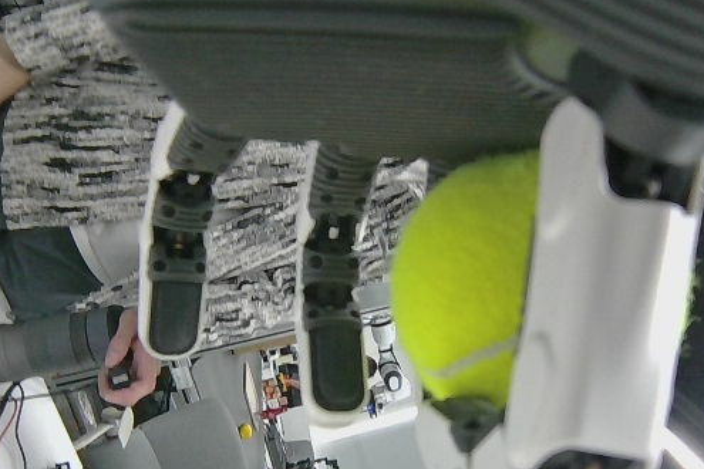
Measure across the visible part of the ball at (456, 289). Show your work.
Actual span ≈ 3.7 cm
Edge pixels: (443, 398), (473, 163)
Span in pixels = √((473 − 443)² + (398 − 163)²) = 237 px
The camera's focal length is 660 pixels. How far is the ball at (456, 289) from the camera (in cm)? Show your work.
Distance = focal length × actual span / span in pixels = 660 × 3.7 / 237 = 10.3 cm
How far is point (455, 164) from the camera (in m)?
0.106
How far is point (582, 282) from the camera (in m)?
0.069
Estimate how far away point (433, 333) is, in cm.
10.3
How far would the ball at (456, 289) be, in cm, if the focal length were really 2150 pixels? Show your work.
Distance = focal length × actual span / span in pixels = 2150 × 3.7 / 237 = 33.6 cm
